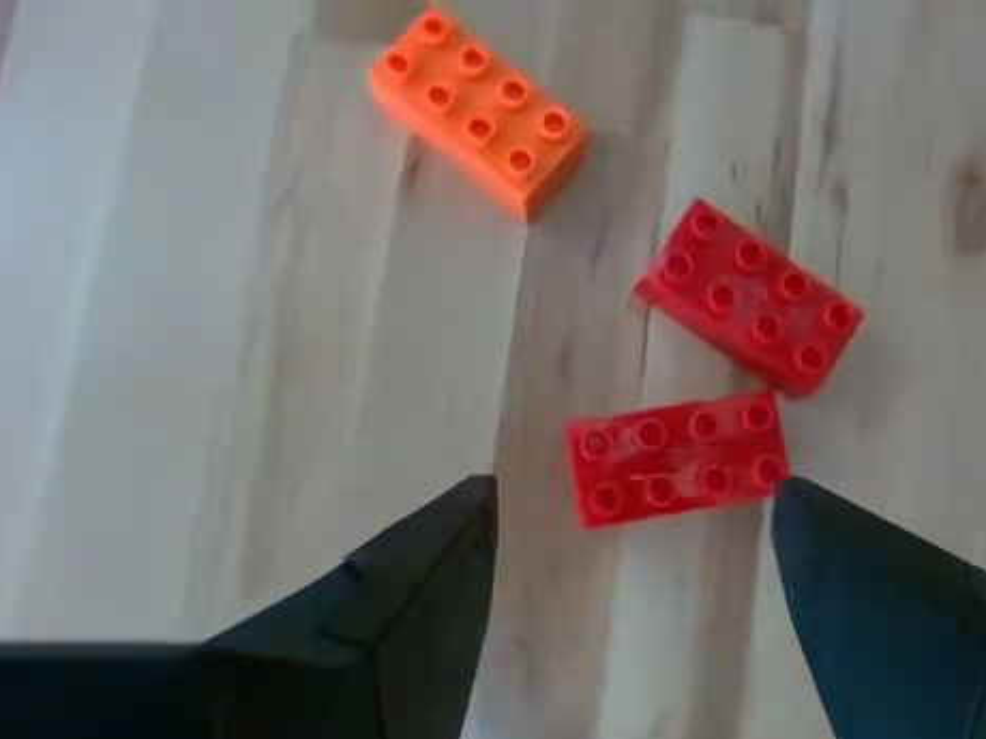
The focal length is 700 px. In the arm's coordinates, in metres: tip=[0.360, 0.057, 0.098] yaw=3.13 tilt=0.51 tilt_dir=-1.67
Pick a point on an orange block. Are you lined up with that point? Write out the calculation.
Orange block: at (476, 112)
Where the gripper would land: (606, 508)
Error right in the picture: about -0.038 m
Error up in the picture: about 0.121 m
Picture right, in the arm's axes = (cos(yaw), sin(yaw)) = (cos(3.13), sin(3.13)) = (-1.000, 0.012)
Picture up, in the arm's axes = (-sin(yaw), cos(yaw)) = (-0.012, -1.000)
Move = error right * picture right + error up * picture up = -0.038 * (-1.000, 0.012) + 0.121 * (-0.012, -1.000) = (0.037, -0.121) m
Goal = tip + move = (0.360, 0.057) + (0.037, -0.121) = (0.397, -0.064) m
Distance to move = sqrt(0.037^2 + (-0.121)^2) = 0.127 m
Lined up (within 0.02 m)? 0.127 >= 0.02, so no
